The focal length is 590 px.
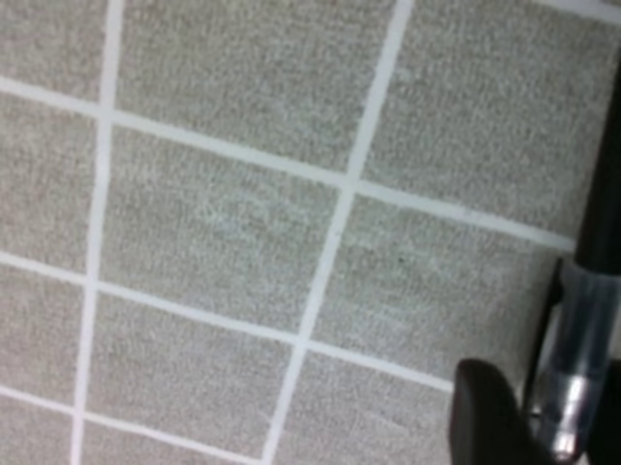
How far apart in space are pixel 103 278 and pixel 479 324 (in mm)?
82

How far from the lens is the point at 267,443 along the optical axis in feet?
0.480

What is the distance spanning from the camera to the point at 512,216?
114mm

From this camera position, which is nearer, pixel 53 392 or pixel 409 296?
pixel 409 296

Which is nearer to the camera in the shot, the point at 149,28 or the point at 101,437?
the point at 149,28

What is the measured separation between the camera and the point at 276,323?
131 millimetres

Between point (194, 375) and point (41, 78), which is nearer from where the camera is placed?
point (41, 78)

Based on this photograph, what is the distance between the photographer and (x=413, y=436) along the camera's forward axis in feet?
0.457

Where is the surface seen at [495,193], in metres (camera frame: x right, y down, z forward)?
(0.037, -0.011, 0.112)

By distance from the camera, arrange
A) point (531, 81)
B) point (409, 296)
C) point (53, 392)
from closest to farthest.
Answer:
1. point (531, 81)
2. point (409, 296)
3. point (53, 392)

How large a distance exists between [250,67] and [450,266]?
5.5cm

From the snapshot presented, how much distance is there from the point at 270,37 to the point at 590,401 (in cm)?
8.5

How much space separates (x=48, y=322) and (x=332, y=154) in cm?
7.8

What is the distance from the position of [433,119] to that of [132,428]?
105 millimetres

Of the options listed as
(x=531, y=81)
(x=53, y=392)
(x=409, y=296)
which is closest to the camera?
(x=531, y=81)

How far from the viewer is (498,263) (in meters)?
0.118

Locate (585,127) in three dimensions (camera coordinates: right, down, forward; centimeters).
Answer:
(5.0, -2.2, 10.5)

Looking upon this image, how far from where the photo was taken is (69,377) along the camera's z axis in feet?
0.476

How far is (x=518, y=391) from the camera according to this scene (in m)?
0.130

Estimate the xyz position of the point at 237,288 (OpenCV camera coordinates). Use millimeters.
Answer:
(-14, 8, 128)

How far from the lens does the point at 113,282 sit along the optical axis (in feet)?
0.432

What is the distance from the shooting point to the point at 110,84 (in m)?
0.112
